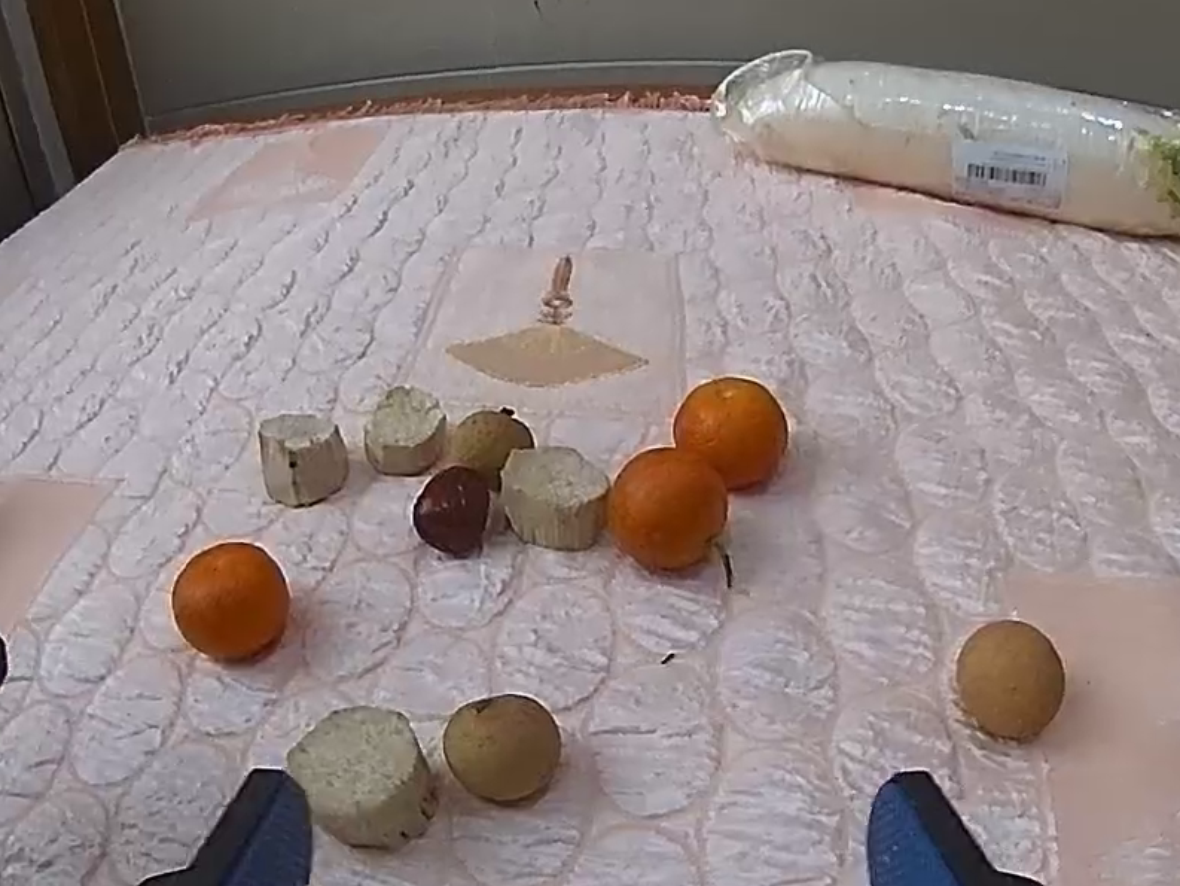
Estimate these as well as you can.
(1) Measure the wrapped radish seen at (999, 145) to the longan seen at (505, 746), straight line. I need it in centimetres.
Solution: 38.1
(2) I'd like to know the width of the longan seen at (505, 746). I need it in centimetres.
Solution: 2.7
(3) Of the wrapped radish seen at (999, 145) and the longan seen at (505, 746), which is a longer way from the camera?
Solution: wrapped radish
